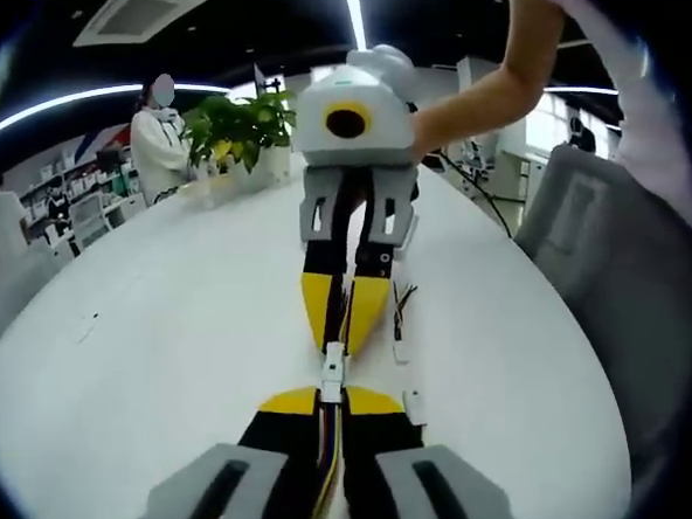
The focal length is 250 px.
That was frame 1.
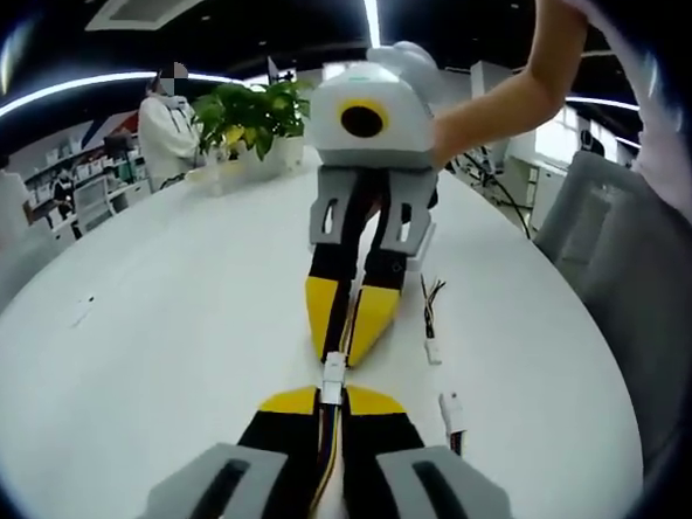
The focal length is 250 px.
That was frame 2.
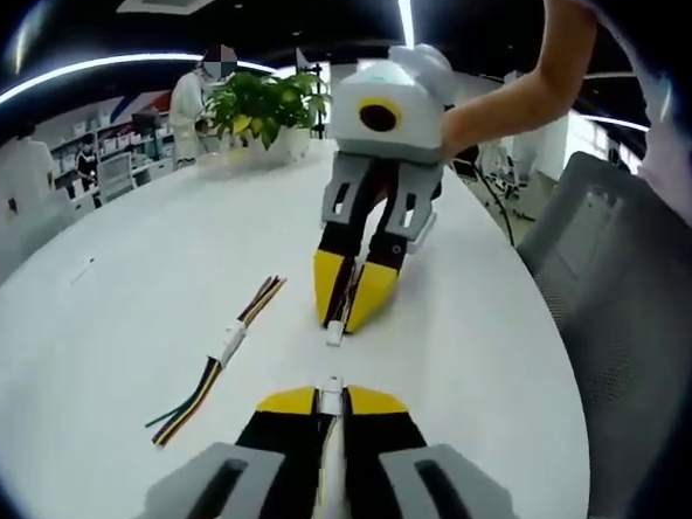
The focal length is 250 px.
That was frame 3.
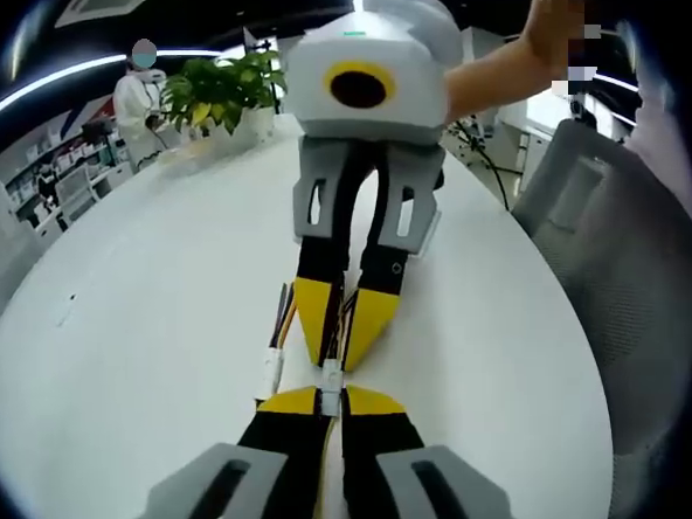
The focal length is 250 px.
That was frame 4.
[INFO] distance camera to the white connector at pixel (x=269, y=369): 12.5 cm
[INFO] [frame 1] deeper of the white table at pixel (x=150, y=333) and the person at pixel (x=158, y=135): The person
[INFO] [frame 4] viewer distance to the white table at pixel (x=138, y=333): 14.7 cm
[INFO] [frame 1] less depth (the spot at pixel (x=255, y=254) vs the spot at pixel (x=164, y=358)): The spot at pixel (x=164, y=358)
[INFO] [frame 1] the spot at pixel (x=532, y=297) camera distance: 19.8 cm
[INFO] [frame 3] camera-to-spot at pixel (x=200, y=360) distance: 12.8 cm
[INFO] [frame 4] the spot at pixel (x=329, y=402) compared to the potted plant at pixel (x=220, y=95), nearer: The spot at pixel (x=329, y=402)
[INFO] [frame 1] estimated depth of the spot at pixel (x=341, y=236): 18.4 cm
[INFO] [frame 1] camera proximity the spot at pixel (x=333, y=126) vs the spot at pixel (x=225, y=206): The spot at pixel (x=333, y=126)
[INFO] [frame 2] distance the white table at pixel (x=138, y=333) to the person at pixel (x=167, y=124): 151.5 cm
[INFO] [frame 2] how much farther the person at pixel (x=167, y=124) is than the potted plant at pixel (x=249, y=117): 50.4 cm
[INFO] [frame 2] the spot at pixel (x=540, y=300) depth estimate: 17.9 cm
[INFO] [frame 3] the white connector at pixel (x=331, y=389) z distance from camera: 11.4 cm
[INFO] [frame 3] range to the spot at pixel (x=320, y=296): 15.9 cm
